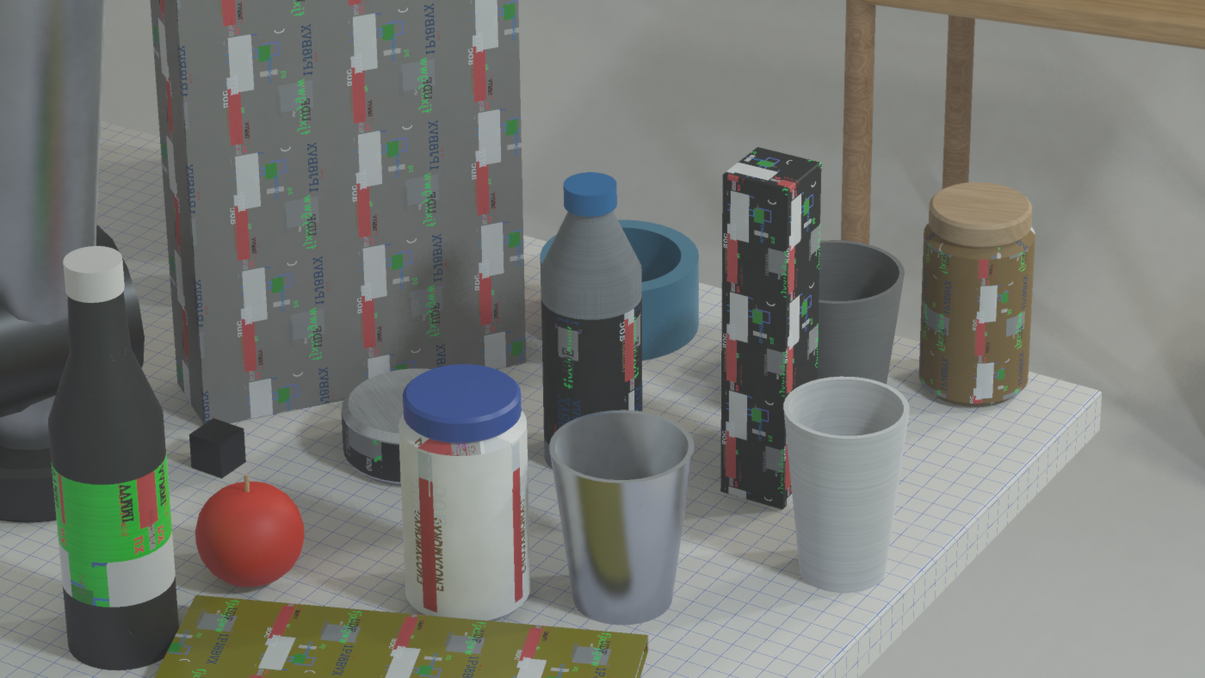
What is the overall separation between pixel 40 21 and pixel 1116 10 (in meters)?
1.692

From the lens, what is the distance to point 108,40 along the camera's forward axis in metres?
4.586

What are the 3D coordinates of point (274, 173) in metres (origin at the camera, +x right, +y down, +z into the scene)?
(-0.188, -0.095, 2.215)

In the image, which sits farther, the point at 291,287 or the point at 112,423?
the point at 291,287

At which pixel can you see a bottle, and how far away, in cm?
(110,480), 199.3 cm

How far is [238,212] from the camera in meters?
2.217

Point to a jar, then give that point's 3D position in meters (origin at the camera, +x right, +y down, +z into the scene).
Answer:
(977, 294), at (0.219, -0.026, 2.246)

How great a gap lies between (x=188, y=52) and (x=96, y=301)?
24.7cm

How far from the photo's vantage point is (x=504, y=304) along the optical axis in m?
2.315

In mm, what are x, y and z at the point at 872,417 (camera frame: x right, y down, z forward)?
(148, 43, 2112)

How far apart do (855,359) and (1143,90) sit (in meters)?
2.297

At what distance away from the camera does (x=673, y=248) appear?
2378 mm

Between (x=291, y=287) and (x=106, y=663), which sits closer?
(x=106, y=663)

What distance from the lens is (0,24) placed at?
6.590 ft

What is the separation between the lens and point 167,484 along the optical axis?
6.648 ft

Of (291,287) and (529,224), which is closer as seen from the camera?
(291,287)

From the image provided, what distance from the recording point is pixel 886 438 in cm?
205.9

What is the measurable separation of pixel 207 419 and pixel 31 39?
1.108ft

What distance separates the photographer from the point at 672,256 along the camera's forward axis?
238.2cm
